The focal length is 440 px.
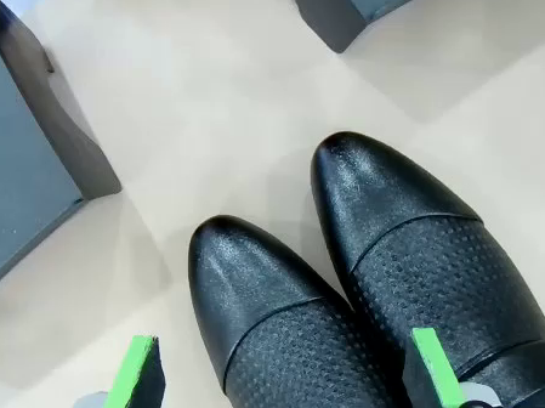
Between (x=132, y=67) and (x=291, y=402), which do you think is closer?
(x=291, y=402)

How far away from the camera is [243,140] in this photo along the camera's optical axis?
0.27 meters

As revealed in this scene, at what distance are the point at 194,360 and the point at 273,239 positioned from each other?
92 millimetres

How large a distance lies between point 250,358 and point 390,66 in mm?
194

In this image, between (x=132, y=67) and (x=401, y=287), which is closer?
(x=401, y=287)

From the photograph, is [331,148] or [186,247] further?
[186,247]

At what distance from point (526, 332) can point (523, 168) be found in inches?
4.75

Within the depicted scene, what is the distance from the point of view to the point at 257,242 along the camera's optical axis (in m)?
0.22

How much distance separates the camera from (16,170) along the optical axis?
21.0 centimetres

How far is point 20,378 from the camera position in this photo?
0.26m

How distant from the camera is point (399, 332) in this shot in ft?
0.61

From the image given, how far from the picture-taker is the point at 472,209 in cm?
22.3

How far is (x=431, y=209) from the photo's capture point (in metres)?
0.21

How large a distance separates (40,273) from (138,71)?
156 mm

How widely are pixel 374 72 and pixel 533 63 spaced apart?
11.4 centimetres

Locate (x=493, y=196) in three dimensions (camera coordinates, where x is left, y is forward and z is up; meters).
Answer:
(-0.134, 0.244, 0.006)

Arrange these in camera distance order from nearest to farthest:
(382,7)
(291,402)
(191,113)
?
(291,402)
(382,7)
(191,113)

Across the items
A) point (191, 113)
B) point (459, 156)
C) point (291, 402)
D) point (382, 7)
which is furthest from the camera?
point (191, 113)

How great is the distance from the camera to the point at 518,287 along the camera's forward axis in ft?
0.62

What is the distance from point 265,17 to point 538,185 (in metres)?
0.21

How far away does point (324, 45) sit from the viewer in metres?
0.27

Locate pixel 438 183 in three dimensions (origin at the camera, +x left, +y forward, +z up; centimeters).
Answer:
(-8.8, 22.3, 1.1)

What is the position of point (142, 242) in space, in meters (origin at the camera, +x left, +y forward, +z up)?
(0.081, 0.267, -0.024)
